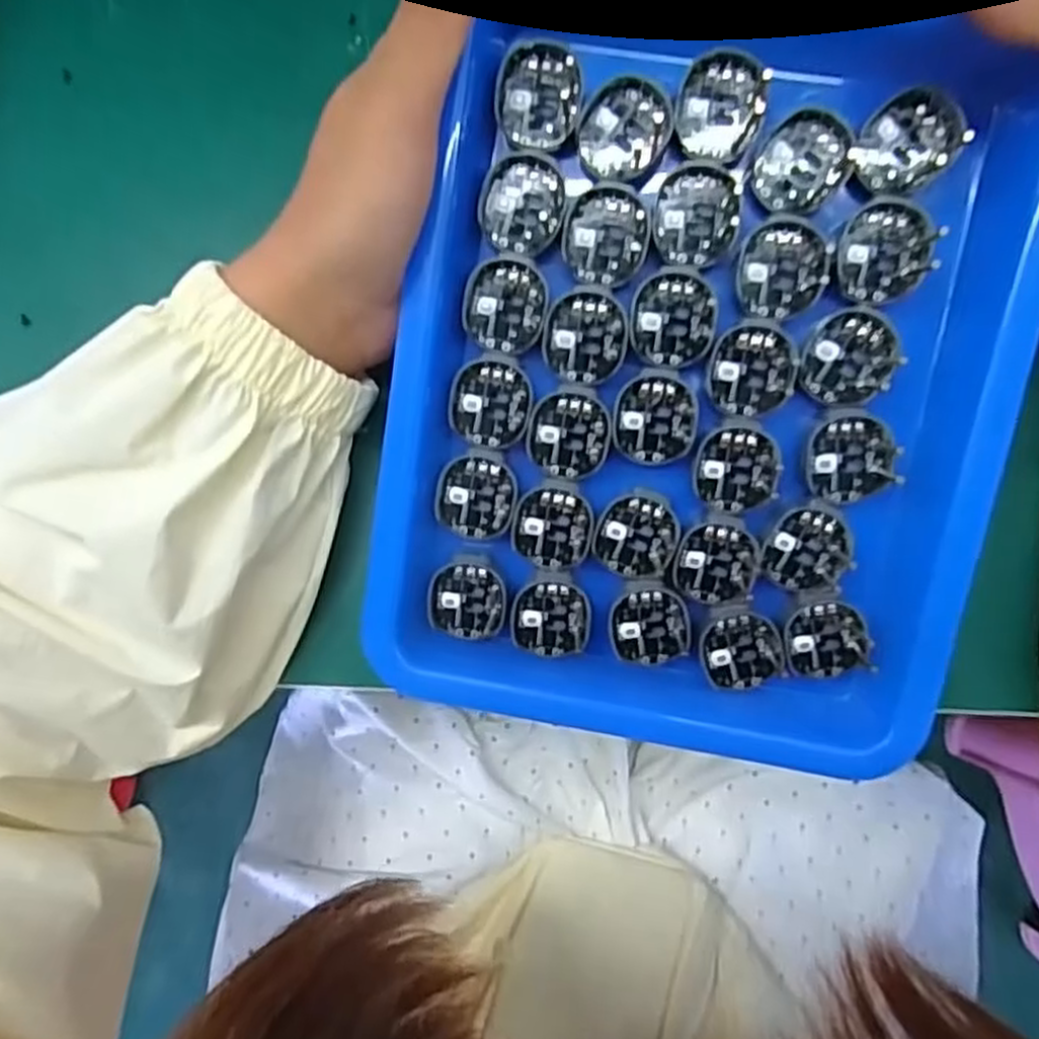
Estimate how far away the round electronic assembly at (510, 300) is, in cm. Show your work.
Endpoints: (508, 256), (508, 355)
Real size: about 3.0 cm
Apparent size = 355 - 256 = 99 px
Focal length: about 770 px
Distance = focal length * real size / apparent size = 770 * 3.0 / 99 = 23.3 cm
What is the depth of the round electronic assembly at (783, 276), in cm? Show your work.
Endpoints: (782, 217), (782, 322)
Real size: about 3.1 cm
Apparent size = 322 - 217 = 105 px
Distance = focal length * real size / apparent size = 770 * 3.1 / 105 = 22.7 cm
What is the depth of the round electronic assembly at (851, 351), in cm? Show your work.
Endpoints: (799, 358), (905, 359)
Real size: about 3.1 cm
Apparent size = sqrt((905 - 799)^2 + (359 - 358)^2) = 106 px
Distance = focal length * real size / apparent size = 770 * 3.1 / 106 = 22.5 cm
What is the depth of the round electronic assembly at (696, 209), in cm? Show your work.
Endpoints: (696, 162), (696, 269)
Real size: about 3.2 cm
Apparent size = 269 - 162 = 107 px
Distance = focal length * real size / apparent size = 770 * 3.2 / 107 = 23.0 cm
